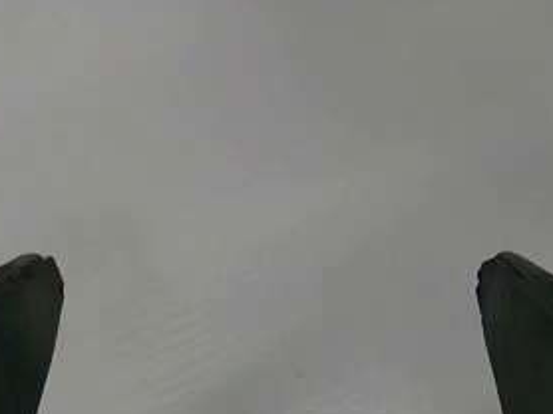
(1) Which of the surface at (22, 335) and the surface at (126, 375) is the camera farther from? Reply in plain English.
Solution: Looks like the surface at (126, 375).
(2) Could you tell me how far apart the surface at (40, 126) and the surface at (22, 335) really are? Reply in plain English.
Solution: Close to 6.3 in.
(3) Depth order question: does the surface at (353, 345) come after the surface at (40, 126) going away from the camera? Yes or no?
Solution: No
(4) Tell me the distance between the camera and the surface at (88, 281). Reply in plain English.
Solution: Roughly 9.9 in.
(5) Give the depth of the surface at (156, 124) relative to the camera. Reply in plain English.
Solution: Approximately 10.8 in.
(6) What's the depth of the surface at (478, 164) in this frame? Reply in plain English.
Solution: Roughly 9.8 in.
